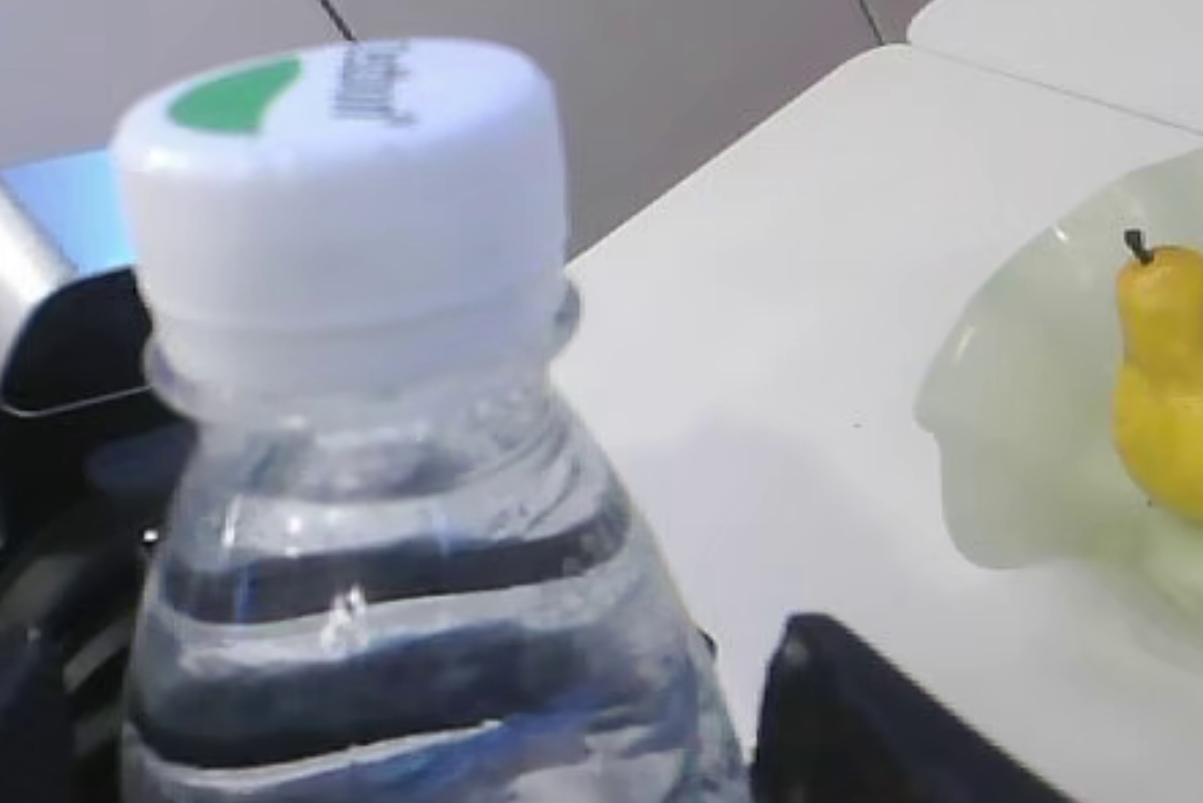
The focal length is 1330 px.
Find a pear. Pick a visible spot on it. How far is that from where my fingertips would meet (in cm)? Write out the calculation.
Where the fingertips would meet: pixel (404, 661), depth ≈ 12.1 cm
Pear: pixel (1198, 393), depth ≈ 40.3 cm
Ahead = object depth - fingertip depth = 40.3 - 12.1 = 28.2 cm
Right of the fingertips ≈ 23.5 cm
Down from the fingertips ≈ -2.2 cm
Total distance = sqrt(ahead^2 + right^2 + down^2) = sqrt(28.2^2 + 23.5^2 + (-2.2)^2) = 36.8 cm
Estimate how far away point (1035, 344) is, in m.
0.489
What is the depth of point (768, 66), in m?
1.263
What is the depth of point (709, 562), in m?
0.558
